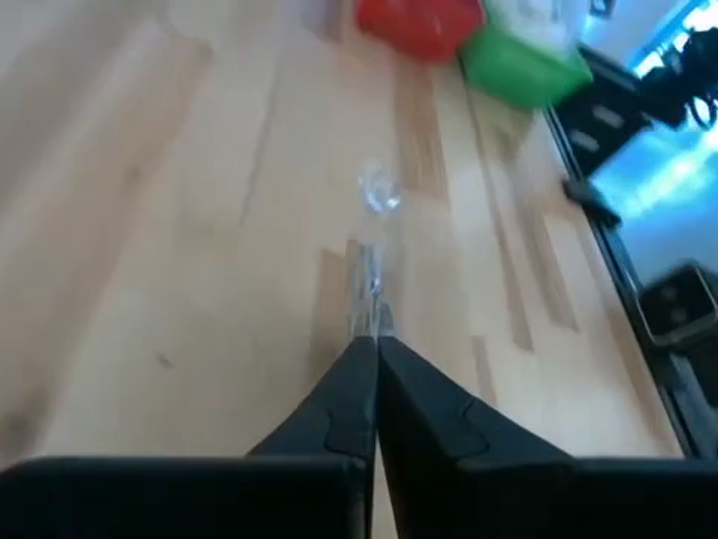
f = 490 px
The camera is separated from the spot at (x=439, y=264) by 11in.
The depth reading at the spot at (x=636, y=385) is 12in.
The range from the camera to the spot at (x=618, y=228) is 17in.
